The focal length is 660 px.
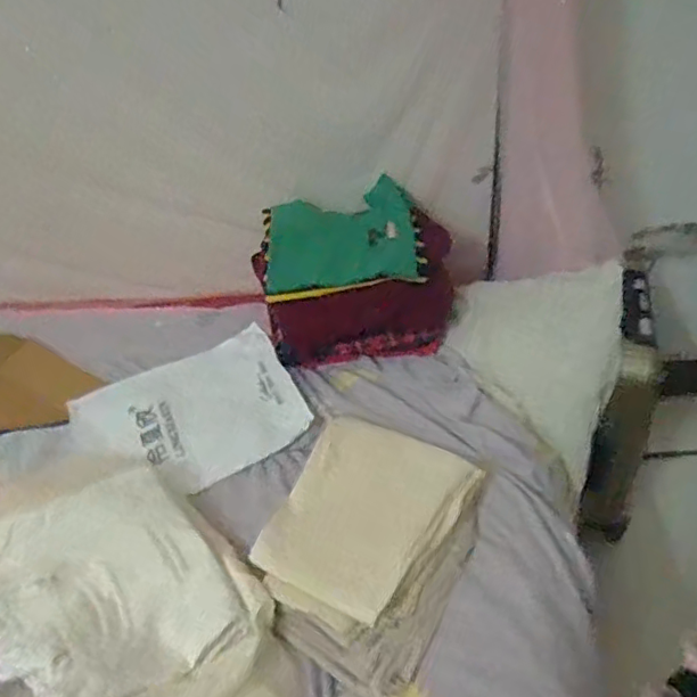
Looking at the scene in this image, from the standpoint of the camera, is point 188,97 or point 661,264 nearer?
point 188,97

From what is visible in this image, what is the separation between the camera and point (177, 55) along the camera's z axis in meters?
1.21

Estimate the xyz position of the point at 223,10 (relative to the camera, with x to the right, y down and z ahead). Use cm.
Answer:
(-21.9, -59.3, 114.1)

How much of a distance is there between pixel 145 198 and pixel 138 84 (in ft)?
0.82

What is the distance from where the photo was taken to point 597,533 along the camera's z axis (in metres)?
1.47

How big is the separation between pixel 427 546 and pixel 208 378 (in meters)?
0.52

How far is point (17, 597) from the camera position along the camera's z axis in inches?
33.98

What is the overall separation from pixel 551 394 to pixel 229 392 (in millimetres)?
561

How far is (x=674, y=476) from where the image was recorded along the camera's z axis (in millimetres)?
1520

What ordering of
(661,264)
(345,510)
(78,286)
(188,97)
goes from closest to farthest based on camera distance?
(345,510), (188,97), (661,264), (78,286)

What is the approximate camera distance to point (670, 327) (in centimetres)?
152.9

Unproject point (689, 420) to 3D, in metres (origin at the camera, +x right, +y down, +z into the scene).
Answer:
(0.810, 0.171, 1.552)

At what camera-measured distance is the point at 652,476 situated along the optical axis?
151.7 centimetres

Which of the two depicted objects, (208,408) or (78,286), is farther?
(78,286)

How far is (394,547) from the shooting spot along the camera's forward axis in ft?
2.88

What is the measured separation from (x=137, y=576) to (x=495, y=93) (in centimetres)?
101.2

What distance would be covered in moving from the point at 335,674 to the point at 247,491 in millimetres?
308

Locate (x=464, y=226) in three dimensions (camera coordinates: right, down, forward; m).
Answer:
(0.253, -0.268, 1.426)

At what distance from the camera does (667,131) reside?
1245 millimetres

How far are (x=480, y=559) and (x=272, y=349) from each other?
52.8 centimetres

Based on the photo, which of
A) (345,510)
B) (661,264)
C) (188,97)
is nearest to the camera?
(345,510)

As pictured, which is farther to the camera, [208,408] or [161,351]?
[161,351]

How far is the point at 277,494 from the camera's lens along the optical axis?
3.310 ft
